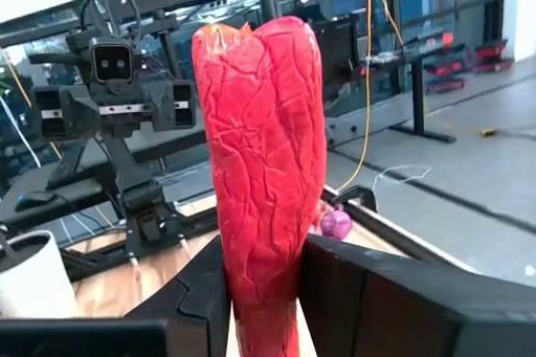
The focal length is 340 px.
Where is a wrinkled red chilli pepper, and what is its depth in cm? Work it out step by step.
Pixel: (263, 199)
Endpoints: (216, 205), (321, 192)
Size in the image = sqrt((321 - 216)^2 + (205 - 192)^2) = 106 px
Real size: about 2.6 cm
Depth = focal length * real size / size in the image = 340 * 2.6 / 106 = 8.3 cm
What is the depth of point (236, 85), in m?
0.07
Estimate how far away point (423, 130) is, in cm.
324.3
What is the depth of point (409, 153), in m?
2.95
